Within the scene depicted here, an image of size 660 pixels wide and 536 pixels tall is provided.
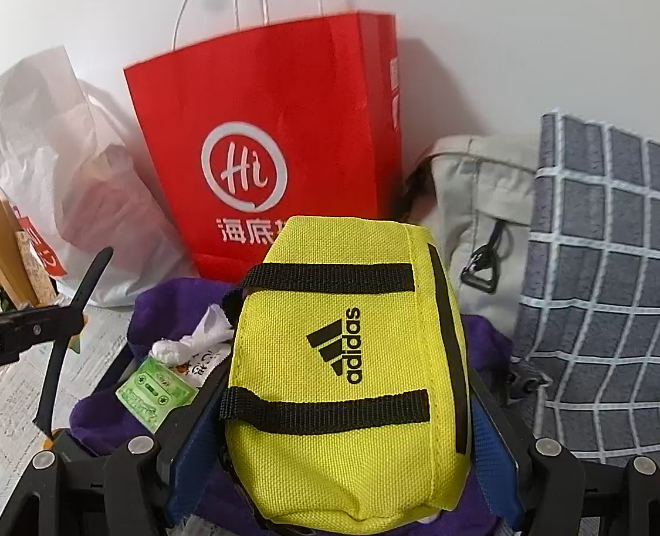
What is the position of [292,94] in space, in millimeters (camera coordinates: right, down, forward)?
(-29, -128, 246)

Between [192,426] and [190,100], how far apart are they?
0.28 meters

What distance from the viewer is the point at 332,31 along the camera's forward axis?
0.693 ft

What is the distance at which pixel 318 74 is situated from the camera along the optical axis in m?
0.23

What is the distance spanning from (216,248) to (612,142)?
37.3 centimetres

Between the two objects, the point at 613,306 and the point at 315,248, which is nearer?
the point at 315,248

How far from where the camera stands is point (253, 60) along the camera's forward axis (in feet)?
0.77

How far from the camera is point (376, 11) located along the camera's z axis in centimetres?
28.8

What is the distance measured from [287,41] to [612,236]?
261mm

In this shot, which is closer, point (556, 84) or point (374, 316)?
point (374, 316)

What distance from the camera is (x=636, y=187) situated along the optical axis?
0.581 ft

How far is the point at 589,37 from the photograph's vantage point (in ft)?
0.76

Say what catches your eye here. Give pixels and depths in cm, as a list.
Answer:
- backpack (479, 227): 27.9 cm

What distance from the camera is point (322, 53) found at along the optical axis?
22.2cm

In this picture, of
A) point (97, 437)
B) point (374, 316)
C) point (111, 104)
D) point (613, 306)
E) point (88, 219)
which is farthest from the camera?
point (111, 104)

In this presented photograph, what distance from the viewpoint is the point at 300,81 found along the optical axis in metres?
0.24

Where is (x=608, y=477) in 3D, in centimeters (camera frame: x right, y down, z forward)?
(6.5, 4.9, 5.5)

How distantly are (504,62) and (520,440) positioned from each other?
34.7cm
